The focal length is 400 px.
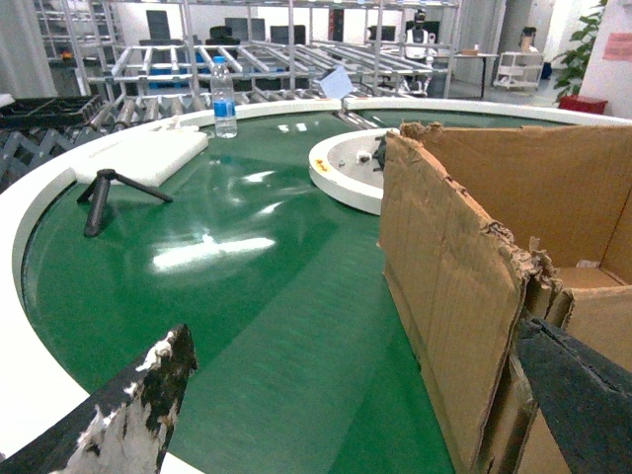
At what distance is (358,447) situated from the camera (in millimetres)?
316

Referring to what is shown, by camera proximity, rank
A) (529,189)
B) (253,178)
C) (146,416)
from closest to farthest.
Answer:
(146,416) → (529,189) → (253,178)

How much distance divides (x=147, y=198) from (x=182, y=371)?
748 mm

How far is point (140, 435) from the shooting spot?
0.250 feet

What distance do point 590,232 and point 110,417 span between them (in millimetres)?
589

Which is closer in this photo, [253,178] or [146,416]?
[146,416]

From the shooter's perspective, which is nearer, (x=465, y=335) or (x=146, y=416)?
(x=146, y=416)

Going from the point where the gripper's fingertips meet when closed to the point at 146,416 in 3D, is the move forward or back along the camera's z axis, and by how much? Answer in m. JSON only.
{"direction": "back", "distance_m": 0.023}

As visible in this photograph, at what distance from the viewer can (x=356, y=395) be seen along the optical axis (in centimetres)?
36.1

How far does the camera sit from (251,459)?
1.006 ft

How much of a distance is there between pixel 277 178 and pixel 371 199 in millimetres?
270

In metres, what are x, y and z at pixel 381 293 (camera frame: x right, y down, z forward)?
(0.070, 0.060, 0.495)

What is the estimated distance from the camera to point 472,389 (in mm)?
247

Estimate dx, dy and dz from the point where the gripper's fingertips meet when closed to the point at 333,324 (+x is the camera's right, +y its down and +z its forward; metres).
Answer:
(0.001, 0.066, 0.348)

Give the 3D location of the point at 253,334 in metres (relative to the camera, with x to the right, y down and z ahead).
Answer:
(-0.078, 0.097, 0.434)

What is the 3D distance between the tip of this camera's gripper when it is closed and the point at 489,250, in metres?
0.141

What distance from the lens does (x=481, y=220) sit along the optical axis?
0.224 m

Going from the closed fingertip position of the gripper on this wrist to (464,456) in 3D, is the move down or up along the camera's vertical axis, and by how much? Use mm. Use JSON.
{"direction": "down", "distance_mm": 120}

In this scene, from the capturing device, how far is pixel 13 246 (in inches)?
20.69

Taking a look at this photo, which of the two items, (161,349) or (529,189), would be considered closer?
(161,349)

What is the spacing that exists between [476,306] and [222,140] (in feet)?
3.329

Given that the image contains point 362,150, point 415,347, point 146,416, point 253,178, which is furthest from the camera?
point 362,150

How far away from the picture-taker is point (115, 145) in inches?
36.89

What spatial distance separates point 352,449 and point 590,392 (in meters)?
0.273

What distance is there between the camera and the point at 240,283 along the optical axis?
0.520m

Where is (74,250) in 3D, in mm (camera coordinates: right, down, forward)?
(-374, 7, 592)

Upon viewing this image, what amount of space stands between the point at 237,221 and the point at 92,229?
0.742 feet
